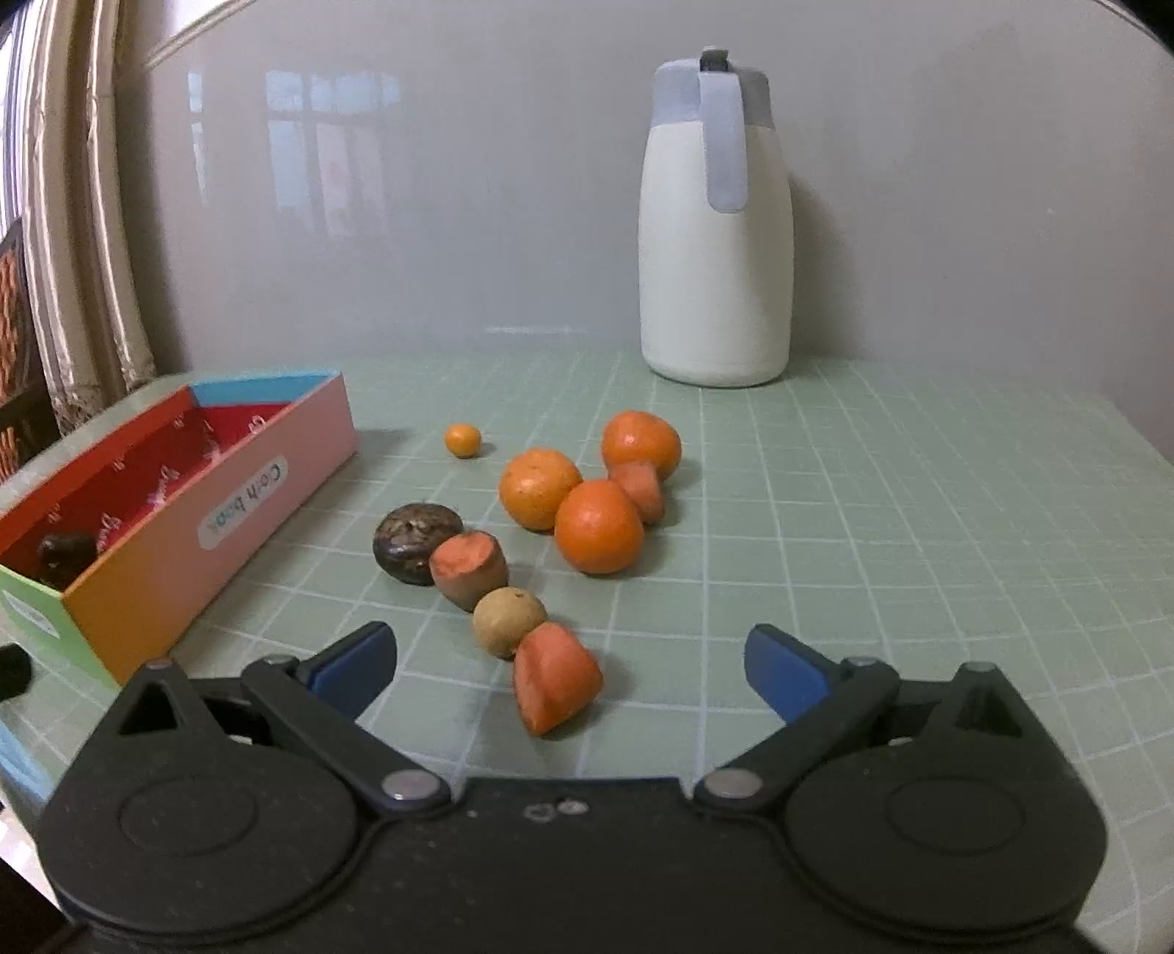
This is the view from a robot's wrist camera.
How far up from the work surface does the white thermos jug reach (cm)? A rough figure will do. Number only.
25
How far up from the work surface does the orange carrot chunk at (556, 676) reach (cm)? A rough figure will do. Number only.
3
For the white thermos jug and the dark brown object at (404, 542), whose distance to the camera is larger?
white thermos jug
